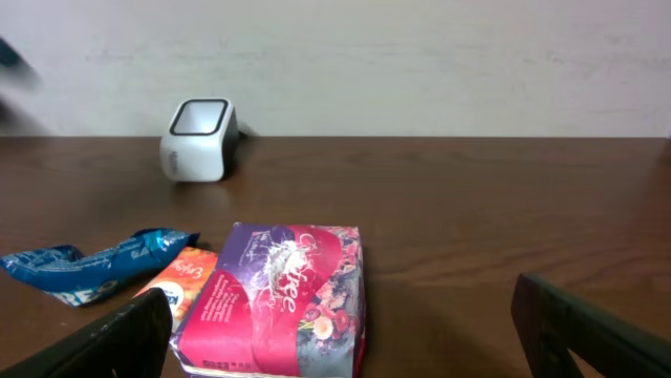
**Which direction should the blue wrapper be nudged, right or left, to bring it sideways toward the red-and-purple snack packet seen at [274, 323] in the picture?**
Right.

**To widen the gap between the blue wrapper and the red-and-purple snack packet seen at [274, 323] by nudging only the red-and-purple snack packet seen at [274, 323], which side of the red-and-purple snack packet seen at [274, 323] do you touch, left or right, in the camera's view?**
Left.

